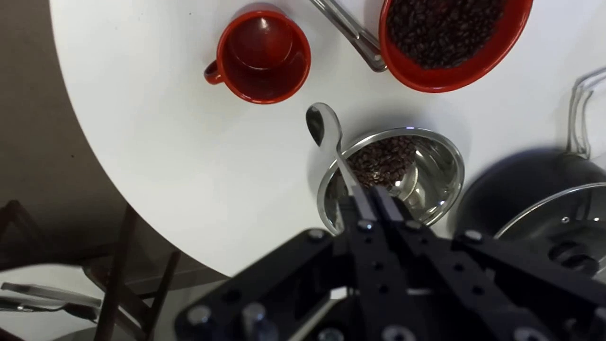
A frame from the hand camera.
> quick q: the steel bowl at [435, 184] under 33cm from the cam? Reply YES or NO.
NO
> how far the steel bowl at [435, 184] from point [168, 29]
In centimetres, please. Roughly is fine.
39cm
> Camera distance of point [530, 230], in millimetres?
470mm
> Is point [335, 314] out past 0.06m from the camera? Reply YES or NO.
YES
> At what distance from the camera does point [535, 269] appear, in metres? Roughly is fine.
0.10m
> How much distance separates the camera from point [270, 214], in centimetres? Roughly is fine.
56cm
